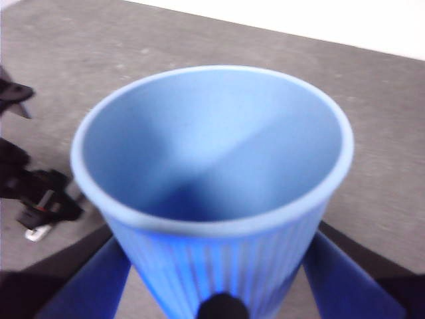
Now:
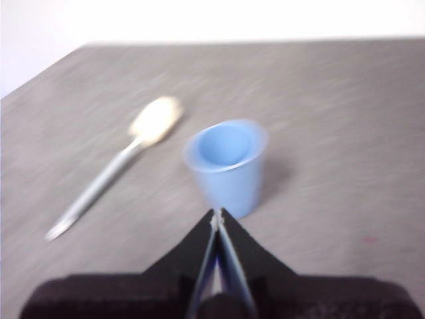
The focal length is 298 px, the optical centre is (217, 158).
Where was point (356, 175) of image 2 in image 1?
[377, 218]
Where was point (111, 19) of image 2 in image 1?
out of view
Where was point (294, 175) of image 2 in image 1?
hidden
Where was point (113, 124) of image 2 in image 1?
hidden
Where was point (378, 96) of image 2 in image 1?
[400, 127]
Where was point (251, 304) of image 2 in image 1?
on the gripper
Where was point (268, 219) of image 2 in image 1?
hidden
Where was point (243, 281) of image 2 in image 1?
on the gripper
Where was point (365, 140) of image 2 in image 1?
[386, 177]
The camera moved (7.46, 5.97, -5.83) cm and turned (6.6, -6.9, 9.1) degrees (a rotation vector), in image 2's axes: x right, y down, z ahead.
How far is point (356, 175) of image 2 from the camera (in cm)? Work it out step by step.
Match in image 1: (377, 218)
Lens distortion: small
With the camera's turn undone = (377, 218) rotated by (-6.6, 6.9, -9.1) degrees = (443, 229)
Disparity in x = 443 − 356 = 87 px
Pixels from centre = 443 − 217 = 226 px
Depth = (focal length × move right − pixels from centre × move ahead) ÷ disparity = (298 × 7.46 − 226 × (-5.83)) ÷ 87 = (2223.08 − (-1317.58)) ÷ 87 = 3540.66 ÷ 87 = 40.7 cm
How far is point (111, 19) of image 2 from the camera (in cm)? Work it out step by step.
Match in image 1: out of view, so can't triangulate
Estimated depth ≈ 88.6 cm
